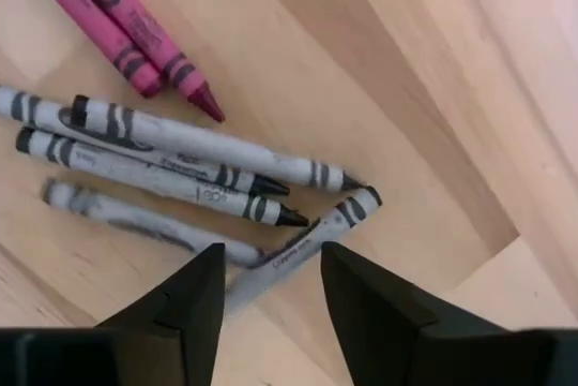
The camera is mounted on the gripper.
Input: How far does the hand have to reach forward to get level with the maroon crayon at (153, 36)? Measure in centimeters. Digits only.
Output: 1.0
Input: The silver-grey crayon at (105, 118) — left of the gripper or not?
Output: yes
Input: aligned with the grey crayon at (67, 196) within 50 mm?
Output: no
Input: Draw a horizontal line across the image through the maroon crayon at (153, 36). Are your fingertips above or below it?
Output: below
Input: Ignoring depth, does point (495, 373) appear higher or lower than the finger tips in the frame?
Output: lower
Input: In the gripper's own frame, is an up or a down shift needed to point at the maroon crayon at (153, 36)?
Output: up
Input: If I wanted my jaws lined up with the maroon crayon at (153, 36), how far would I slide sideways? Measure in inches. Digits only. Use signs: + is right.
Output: -1.4
